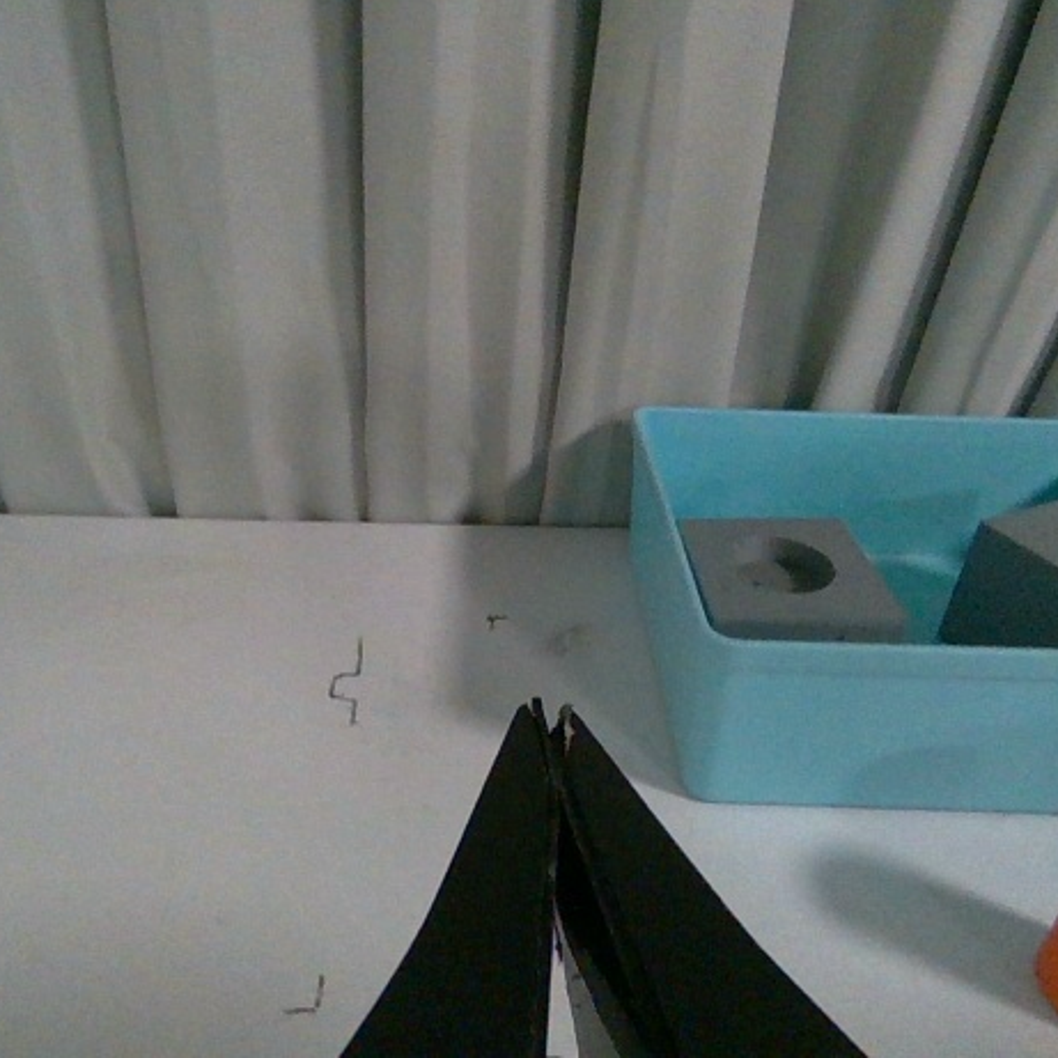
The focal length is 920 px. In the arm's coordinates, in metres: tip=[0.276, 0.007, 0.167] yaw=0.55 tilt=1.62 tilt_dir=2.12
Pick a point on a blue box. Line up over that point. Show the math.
Blue box: pixel (983, 749)
Where the gripper would land: below the picture
Offset right in the picture ≈ 0.235 m
Offset up in the picture ≈ 0.231 m
Picture right, in the arm's axes = (cos(yaw), sin(yaw)) = (cos(0.55), sin(0.55)) = (0.853, 0.523)
Picture up, in the arm's axes = (-sin(yaw), cos(yaw)) = (-0.523, 0.853)
Move = offset right × picture right + offset up × picture up = 0.235 × (0.853, 0.523) + 0.231 × (-0.523, 0.853) = (0.080, 0.320) m
New position = tip + move = (0.276, 0.007) + (0.080, 0.320) = (0.356, 0.327) m
Distance to move = √(0.080² + 0.320²) = 0.330 m
Lined up before moving (within 0.02 m)? 0.330 ≥ 0.02, so no
